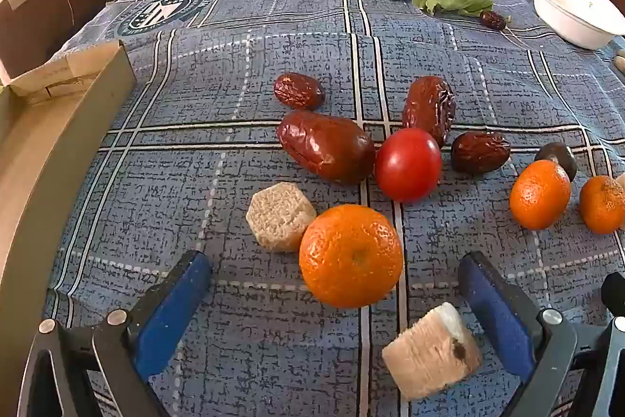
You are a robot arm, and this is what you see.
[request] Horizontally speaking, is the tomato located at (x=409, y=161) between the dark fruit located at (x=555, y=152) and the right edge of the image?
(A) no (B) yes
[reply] (A) no
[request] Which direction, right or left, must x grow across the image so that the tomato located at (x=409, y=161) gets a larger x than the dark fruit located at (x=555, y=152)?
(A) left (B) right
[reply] (A) left
